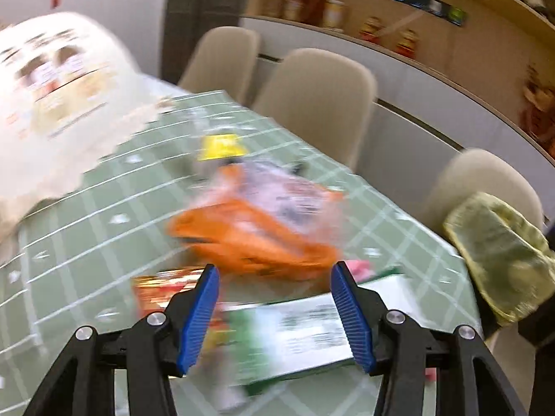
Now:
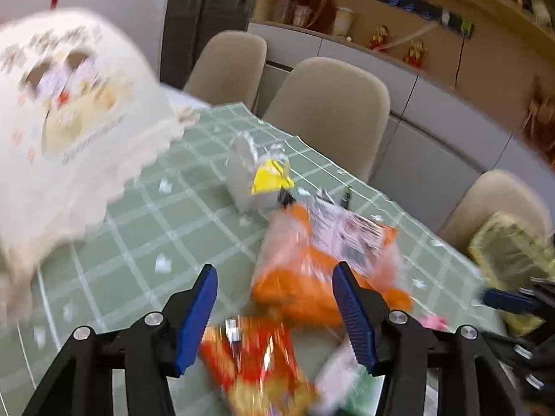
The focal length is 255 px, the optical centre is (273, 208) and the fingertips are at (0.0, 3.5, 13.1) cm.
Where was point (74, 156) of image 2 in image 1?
[59, 134]
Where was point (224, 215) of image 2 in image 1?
[181, 182]
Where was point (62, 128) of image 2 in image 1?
[50, 111]
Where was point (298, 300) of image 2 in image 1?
[227, 252]
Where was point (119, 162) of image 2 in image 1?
[98, 139]
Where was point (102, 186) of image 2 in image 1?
[81, 159]
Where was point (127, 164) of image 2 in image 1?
[104, 141]
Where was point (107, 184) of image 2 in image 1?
[86, 158]
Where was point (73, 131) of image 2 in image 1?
[59, 114]
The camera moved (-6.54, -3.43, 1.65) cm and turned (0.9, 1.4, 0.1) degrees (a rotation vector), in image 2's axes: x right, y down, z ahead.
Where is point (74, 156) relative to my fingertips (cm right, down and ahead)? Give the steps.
In image 1: (59, 134)
Lens distortion: too large to triangulate
Depth by eye ≈ 21.2 cm
Right of the camera ≈ -21.7 cm
Down from the camera ≈ -5.7 cm
From the fingertips = (right, down, depth) - fingertips = (-21.7, -5.7, 21.2) - (0.0, 3.5, 13.1) = (-21.7, -9.2, 8.1) cm
Between the fingers? no
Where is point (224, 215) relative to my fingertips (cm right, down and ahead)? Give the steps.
In image 1: (181, 182)
Lens distortion: too large to triangulate
Depth by eye ≈ 27.1 cm
Right of the camera = (x - centre x) * depth / focal length = (224 - 273) * 27.1 / 255 = -5.2 cm
Down from the camera = (y - centre y) * depth / focal length = (215 - 208) * 27.1 / 255 = 0.7 cm
From the fingertips = (right, down, depth) - fingertips = (-5.2, 0.7, 27.1) - (0.0, 3.5, 13.1) = (-5.2, -2.8, 14.0) cm
Between the fingers? no
